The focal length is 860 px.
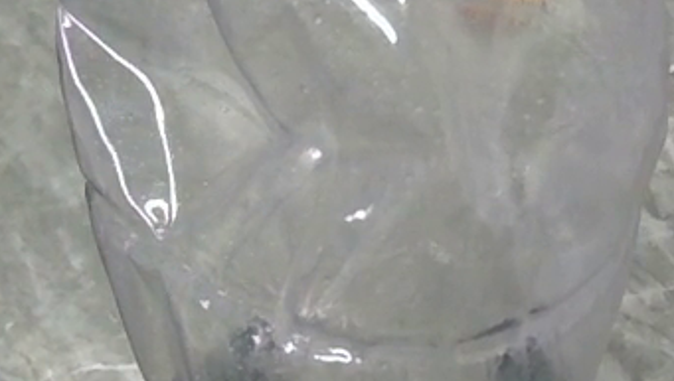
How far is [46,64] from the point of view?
0.412 metres

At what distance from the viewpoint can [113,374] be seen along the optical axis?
0.361 meters

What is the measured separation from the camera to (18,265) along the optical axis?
0.382 meters

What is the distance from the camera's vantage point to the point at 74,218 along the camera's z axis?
38.6 cm

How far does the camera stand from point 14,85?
41.0cm
